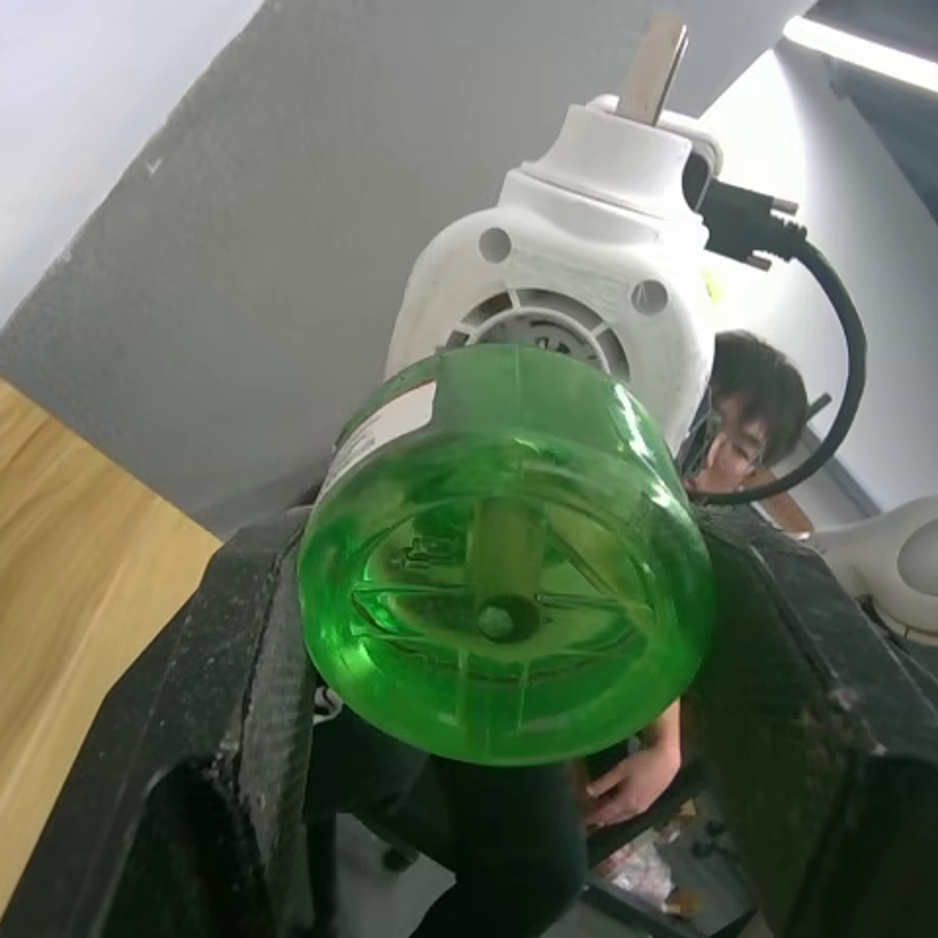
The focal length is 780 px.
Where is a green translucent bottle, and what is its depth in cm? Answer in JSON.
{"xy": [505, 571], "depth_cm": 8.1}
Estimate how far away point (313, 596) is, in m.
0.082
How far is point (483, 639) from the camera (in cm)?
8.5
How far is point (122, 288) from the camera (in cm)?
75.0
